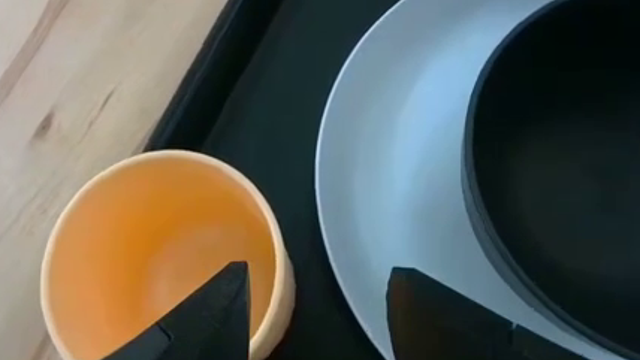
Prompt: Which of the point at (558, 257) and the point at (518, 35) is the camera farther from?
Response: point at (558, 257)

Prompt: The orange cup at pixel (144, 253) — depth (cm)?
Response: 23.7

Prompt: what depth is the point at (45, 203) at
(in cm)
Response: 28.0

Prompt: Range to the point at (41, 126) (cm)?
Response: 29.9

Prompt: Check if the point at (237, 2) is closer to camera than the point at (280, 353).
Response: nope

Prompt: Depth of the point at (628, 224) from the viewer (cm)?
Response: 25.1

